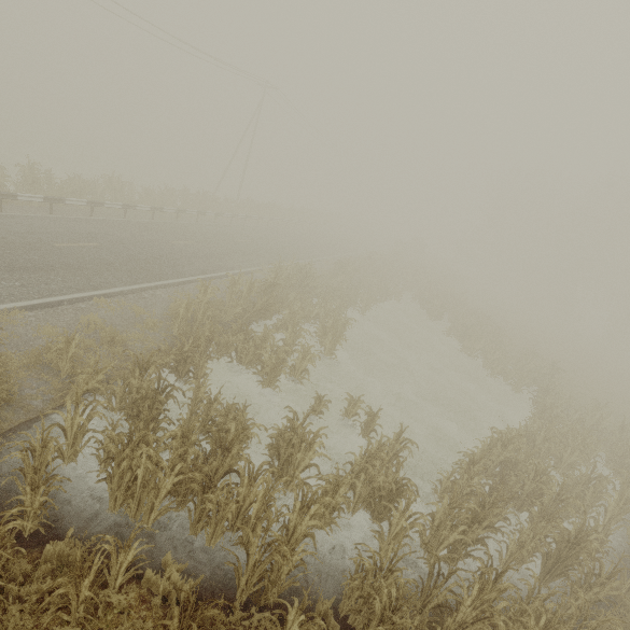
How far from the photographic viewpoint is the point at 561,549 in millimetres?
7799

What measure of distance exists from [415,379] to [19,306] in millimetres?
15365

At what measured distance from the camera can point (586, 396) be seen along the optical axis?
70.0 ft

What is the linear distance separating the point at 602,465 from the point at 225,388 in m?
16.2

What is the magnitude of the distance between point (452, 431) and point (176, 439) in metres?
11.2

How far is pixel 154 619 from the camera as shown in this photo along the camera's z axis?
478 cm

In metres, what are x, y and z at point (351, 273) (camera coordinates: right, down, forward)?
(2.64, -3.01, 25.18)

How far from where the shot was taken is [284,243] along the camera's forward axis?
2856 cm

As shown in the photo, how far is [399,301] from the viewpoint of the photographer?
2711cm

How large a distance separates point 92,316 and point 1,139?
32929 mm

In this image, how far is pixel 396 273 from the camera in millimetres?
31367

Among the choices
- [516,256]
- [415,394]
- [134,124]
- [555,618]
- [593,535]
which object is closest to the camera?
[555,618]

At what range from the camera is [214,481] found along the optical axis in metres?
6.07

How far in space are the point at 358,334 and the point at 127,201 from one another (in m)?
17.0

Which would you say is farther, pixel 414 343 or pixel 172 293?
pixel 414 343

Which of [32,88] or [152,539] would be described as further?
[32,88]

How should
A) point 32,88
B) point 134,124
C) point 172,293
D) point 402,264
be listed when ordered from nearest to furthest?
1. point 172,293
2. point 402,264
3. point 32,88
4. point 134,124

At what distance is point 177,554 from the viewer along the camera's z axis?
5.70 meters

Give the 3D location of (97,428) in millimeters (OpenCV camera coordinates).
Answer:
(-4864, 2536, 7515)

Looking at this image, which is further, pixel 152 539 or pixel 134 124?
pixel 134 124
